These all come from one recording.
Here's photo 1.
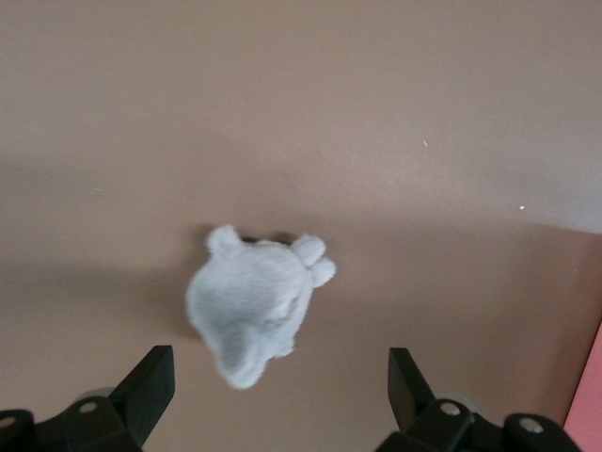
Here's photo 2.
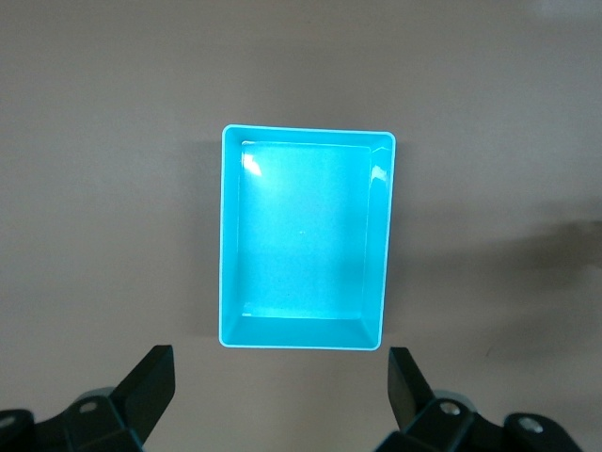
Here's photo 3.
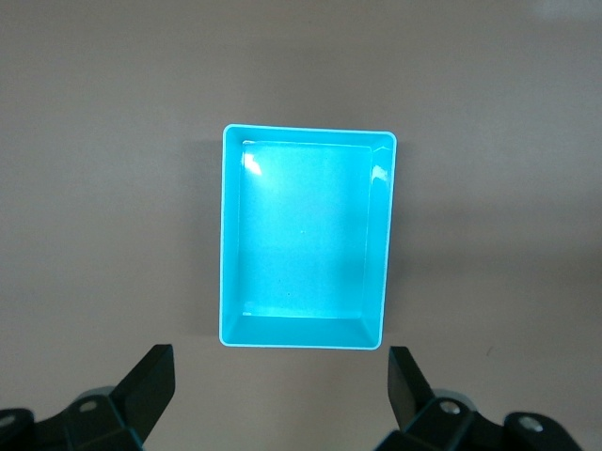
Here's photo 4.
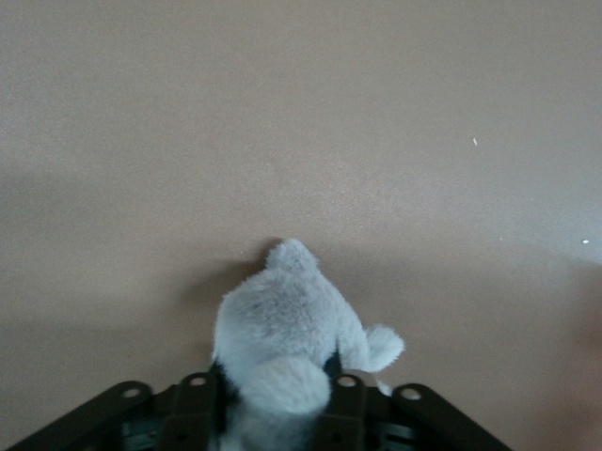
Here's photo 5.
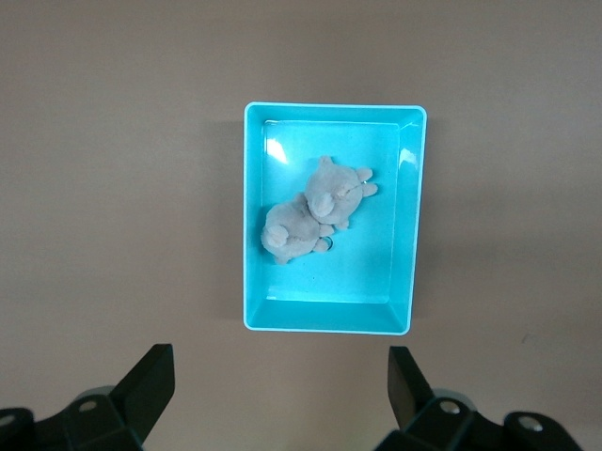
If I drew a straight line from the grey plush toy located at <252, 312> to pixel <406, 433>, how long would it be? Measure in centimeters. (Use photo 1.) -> Roughly 15.8 centimeters in a straight line.
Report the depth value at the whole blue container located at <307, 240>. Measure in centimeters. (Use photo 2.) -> The whole blue container located at <307, 240> sits about 62.5 centimeters away.
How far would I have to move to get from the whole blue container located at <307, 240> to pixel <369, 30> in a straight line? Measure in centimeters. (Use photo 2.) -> It comes to 35.7 centimeters.
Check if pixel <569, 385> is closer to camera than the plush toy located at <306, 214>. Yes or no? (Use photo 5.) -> No.
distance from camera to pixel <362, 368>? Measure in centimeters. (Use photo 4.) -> The camera is 14.5 centimeters from pixel <362, 368>.
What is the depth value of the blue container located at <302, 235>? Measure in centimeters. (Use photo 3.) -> The camera is 62.3 centimeters from the blue container located at <302, 235>.
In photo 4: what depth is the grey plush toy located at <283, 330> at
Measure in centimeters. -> Somewhere near 13.0 centimeters.
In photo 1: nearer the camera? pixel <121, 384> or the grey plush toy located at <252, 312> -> It's pixel <121, 384>.
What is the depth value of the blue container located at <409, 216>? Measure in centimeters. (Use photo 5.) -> Looks like 53.6 centimeters.
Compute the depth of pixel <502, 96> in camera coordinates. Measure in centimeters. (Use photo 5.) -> The depth is 56.7 centimeters.
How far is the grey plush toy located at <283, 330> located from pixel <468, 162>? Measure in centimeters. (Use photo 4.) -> I get 16.3 centimeters.
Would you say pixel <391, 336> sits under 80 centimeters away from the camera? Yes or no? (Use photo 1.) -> Yes.
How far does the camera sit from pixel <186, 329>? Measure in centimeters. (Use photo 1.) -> Estimated at 28.9 centimeters.
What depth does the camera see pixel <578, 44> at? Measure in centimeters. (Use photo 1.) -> 35.2 centimeters or so.
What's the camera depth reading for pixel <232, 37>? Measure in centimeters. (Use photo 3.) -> The camera is 57.9 centimeters from pixel <232, 37>.
